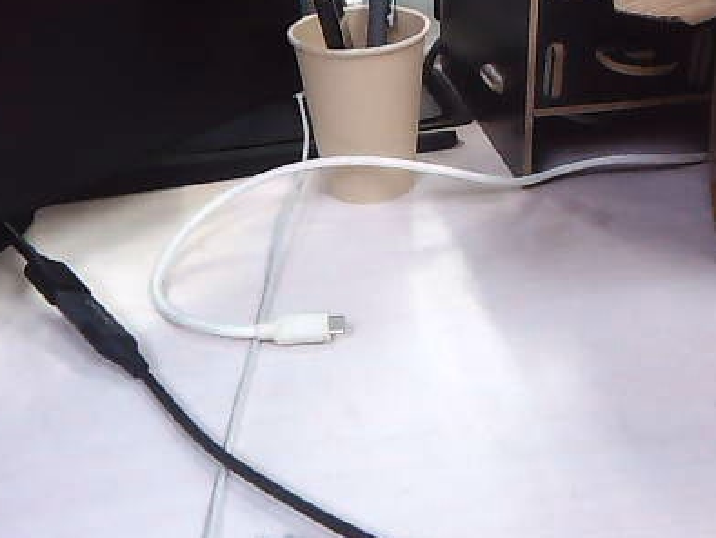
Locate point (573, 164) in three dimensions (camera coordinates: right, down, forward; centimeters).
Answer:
(12.0, -5.8, 45.7)

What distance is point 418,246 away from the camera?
1.361 ft

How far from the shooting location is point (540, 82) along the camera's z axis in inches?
16.80

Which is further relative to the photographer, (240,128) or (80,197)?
(240,128)

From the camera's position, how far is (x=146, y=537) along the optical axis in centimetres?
28.0

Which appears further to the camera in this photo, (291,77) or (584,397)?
(291,77)

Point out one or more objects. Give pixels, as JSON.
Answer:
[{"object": "white cable", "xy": [262, 328]}, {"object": "black cable", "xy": [226, 464]}]

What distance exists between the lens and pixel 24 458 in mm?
314

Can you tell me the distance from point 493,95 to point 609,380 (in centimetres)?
22.3

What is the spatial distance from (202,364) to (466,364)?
4.37 inches

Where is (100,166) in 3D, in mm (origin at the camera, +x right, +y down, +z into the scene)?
(-131, -53, 421)

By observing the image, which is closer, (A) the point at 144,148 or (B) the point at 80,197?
(A) the point at 144,148

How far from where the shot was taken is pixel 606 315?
0.357 metres

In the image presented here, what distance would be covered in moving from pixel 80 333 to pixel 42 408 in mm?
47

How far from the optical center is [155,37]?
416mm

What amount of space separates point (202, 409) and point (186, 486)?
39 millimetres

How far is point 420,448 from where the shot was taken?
0.303 m

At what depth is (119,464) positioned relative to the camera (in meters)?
0.308
